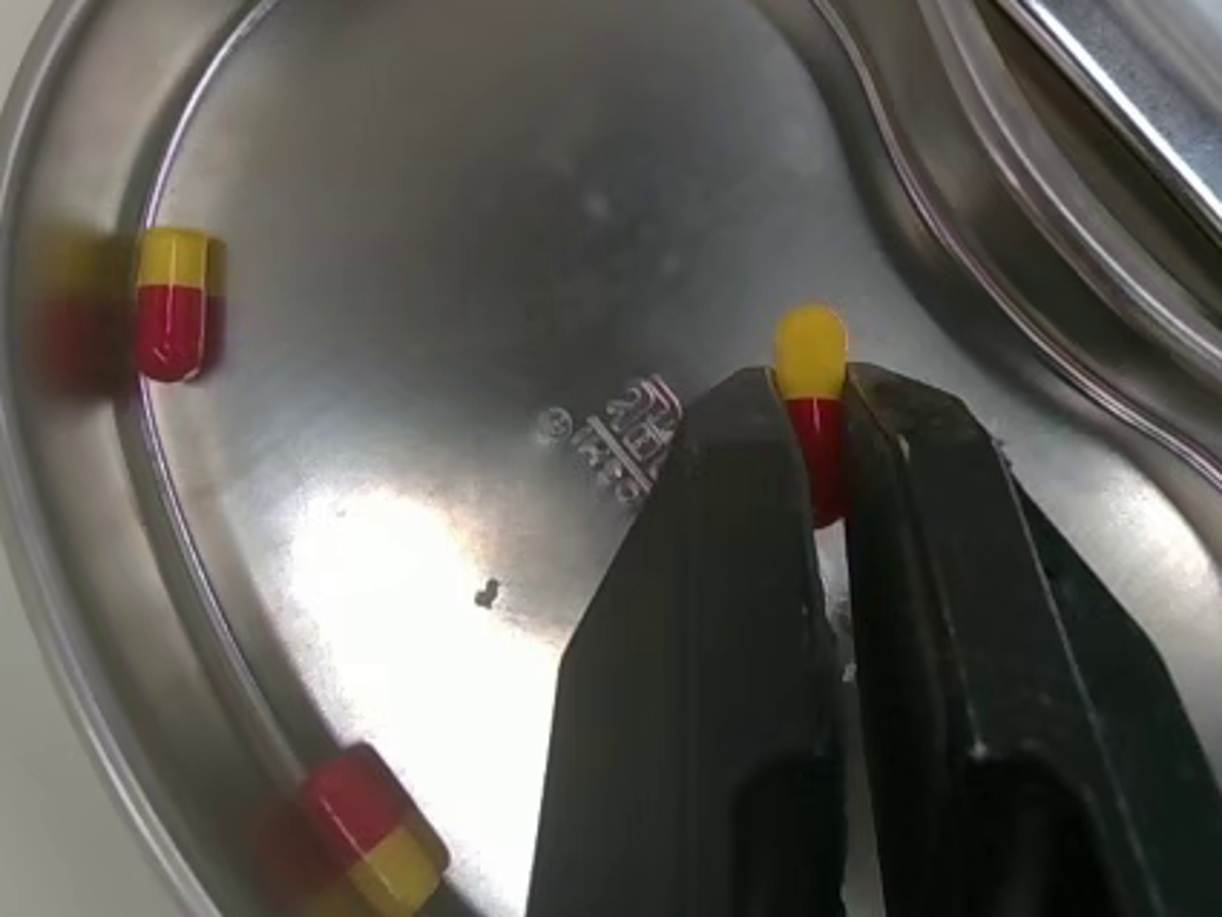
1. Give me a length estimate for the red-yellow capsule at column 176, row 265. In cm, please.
1.7 centimeters
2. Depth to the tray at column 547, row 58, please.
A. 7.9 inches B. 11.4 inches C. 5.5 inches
C
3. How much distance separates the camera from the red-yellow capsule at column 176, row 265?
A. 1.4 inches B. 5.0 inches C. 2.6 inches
B
